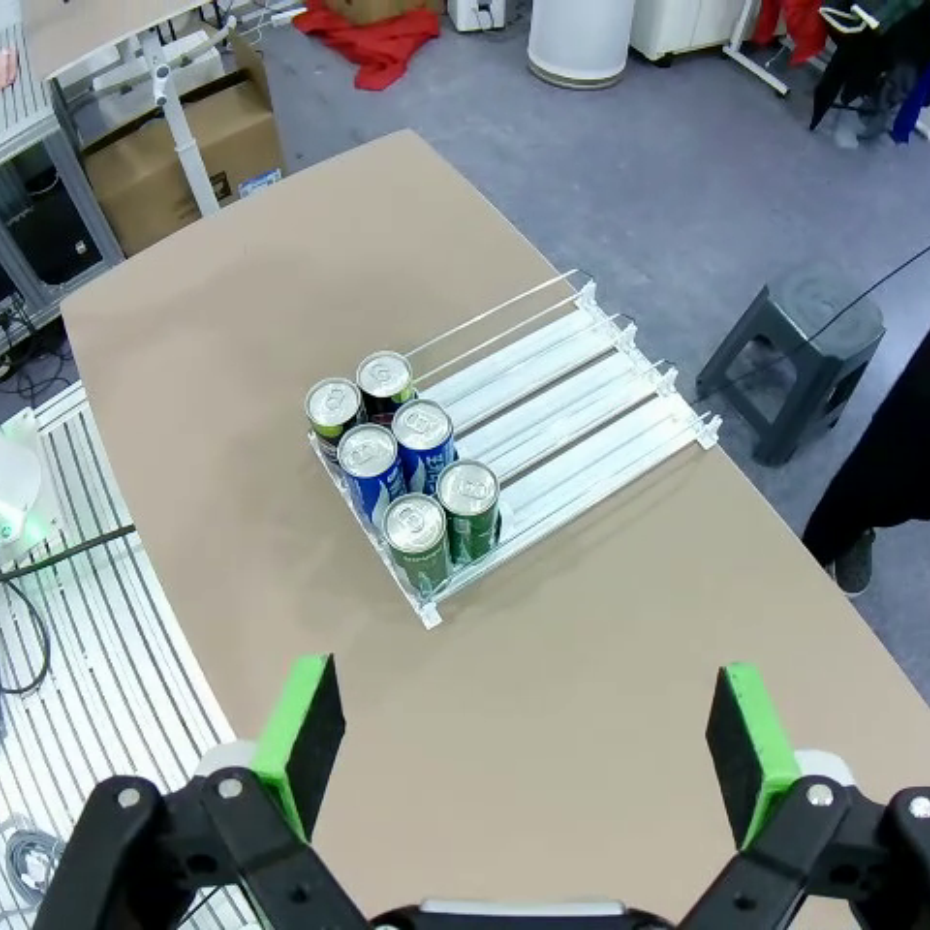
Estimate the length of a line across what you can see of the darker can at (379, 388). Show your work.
True span ≈ 4.7 cm
Opposite edges: (362, 394), (410, 380)
Span in the image = √((410 − 362)² + (394 − 380)²) = 50 px
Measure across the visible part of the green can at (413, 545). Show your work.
True span ≈ 4.5 cm
Opposite edges: (392, 553), (445, 535)
Span in the image = √((445 − 392)² + (553 − 535)²) = 56 px
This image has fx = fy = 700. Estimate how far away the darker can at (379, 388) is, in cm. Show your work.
Distance from the camera = focal length × true span / span in the image = 700 × 4.7 / 50 = 65.8 cm
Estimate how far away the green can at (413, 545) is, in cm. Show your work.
Distance from the camera = focal length × true span / span in the image = 700 × 4.5 / 56 = 56.2 cm
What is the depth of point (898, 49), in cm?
188.9
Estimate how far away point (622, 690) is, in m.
0.640
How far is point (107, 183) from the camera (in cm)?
164.2
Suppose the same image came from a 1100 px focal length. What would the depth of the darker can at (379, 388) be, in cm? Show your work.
Distance from the camera = focal length × true span / span in the image = 1100 × 4.7 / 50 = 103.4 cm
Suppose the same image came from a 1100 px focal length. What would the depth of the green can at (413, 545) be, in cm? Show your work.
Distance from the camera = focal length × true span / span in the image = 1100 × 4.5 / 56 = 88.4 cm
